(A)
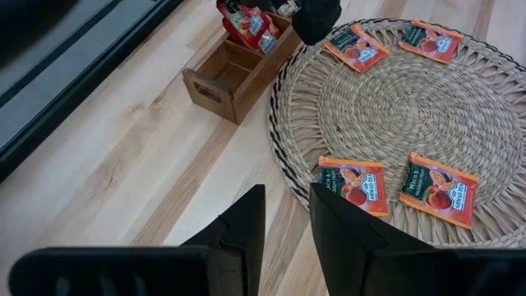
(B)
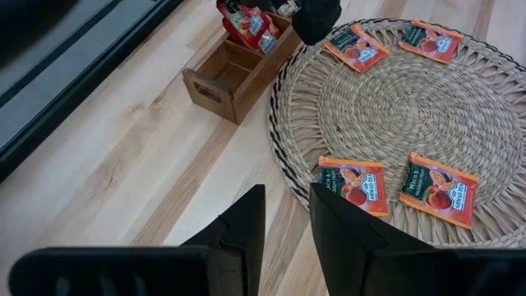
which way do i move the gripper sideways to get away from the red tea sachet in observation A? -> left
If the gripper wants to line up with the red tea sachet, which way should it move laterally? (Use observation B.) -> right
